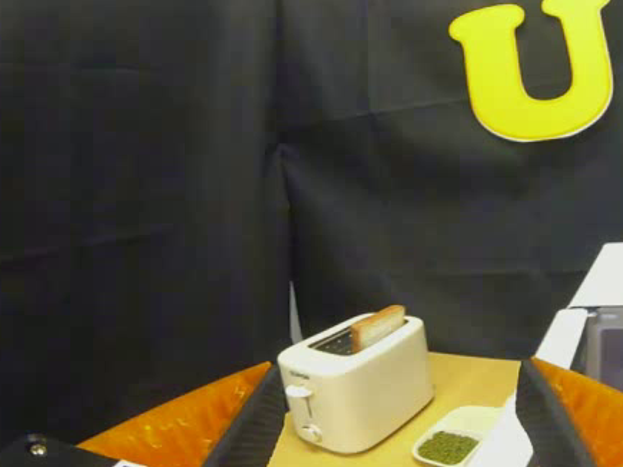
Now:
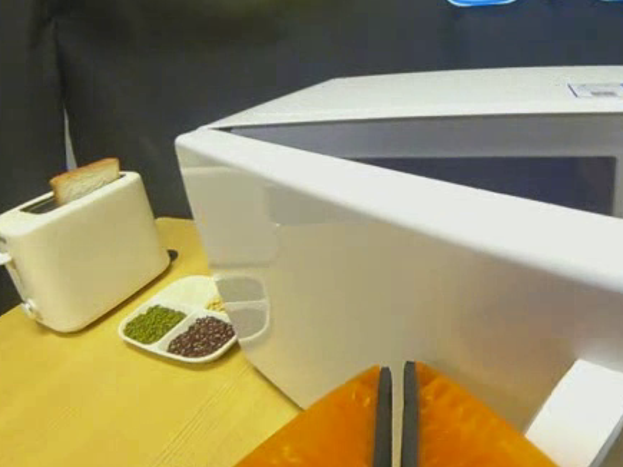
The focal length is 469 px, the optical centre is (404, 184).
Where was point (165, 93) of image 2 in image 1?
[406, 237]
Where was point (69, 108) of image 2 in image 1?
[299, 239]
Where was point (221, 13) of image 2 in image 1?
[464, 163]
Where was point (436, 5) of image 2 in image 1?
out of view
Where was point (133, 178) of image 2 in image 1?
[417, 323]
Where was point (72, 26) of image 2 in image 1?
[302, 156]
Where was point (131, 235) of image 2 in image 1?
[414, 373]
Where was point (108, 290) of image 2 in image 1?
[391, 418]
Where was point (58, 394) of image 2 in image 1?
out of view
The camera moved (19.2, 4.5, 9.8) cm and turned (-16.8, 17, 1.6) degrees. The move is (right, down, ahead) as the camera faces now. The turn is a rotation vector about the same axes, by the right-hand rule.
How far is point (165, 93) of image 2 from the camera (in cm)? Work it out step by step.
In image 1: (406, 237)
Lens distortion: too large to triangulate
Estimated depth ≈ 79.9 cm
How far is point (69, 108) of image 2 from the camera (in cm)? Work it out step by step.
In image 1: (299, 239)
Lens distortion: too large to triangulate
Estimated depth ≈ 84.3 cm
